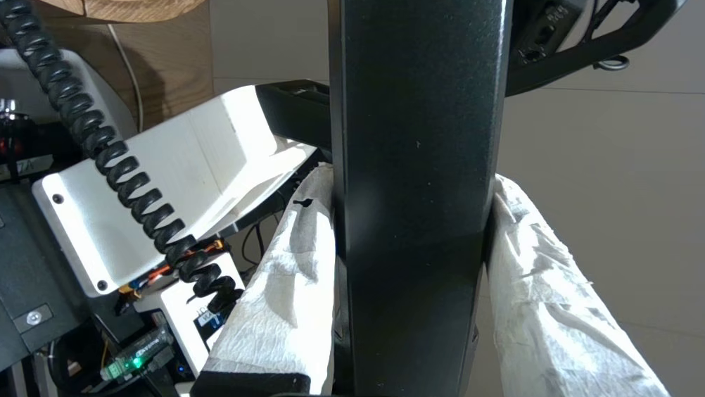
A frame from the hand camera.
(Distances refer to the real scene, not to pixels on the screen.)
pixel (x=218, y=197) to pixel (x=33, y=291) dist = 19.3 cm.
more distant: pixel (x=657, y=334) or pixel (x=122, y=307) = Pixel (x=657, y=334).
pixel (x=675, y=307) depth from viewpoint = 94.7 cm.
pixel (x=33, y=291) camera depth = 41.6 cm.
measured depth of pixel (x=26, y=346) = 40.1 cm.
pixel (x=218, y=197) depth estimate = 39.5 cm.
estimated 3D distance, pixel (x=122, y=307) to pixel (x=558, y=188) = 87.0 cm.
